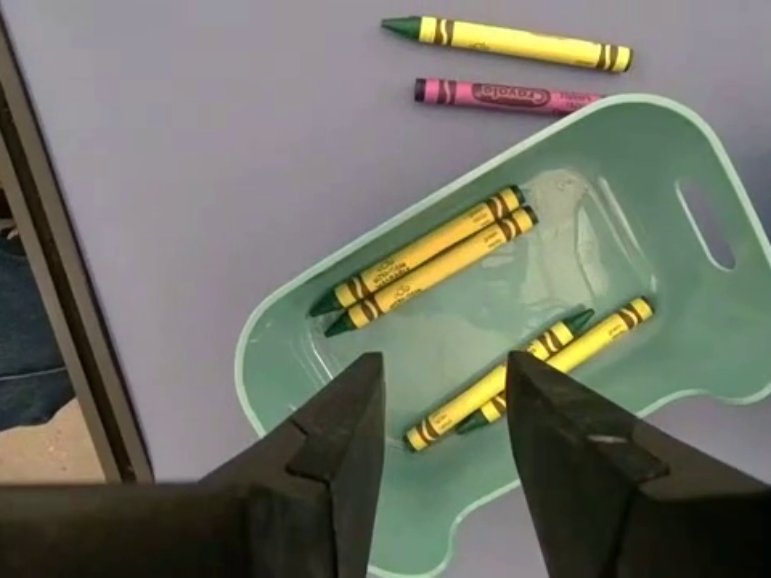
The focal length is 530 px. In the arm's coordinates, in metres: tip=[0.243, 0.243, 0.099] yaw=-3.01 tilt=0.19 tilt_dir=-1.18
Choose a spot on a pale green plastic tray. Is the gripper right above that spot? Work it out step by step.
Pale green plastic tray: at (725, 321)
Going straight down, the gripper lands at: (442, 288)
Gap right in the image ~ 0.094 m
Gap up in the image ~ -0.004 m
Image right, in the arm's axes = (cos(yaw), sin(yaw)) = (cos(-3.01), sin(-3.01)) = (-0.991, -0.131)
Image up, in the arm's axes = (-sin(yaw), cos(yaw)) = (0.131, -0.991)
Move = gap right * image right + gap up * image up = 0.094 * (-0.991, -0.131) + (-0.004) * (0.131, -0.991) = (-0.094, -0.008) m
Goal = tip + move = (0.243, 0.243) + (-0.094, -0.008) = (0.149, 0.235) m
Length of the move = sqrt((-0.094)**2 + (-0.008)**2) = 0.094 m
Lined up (within 0.02 m)? 0.094 >= 0.02, so no
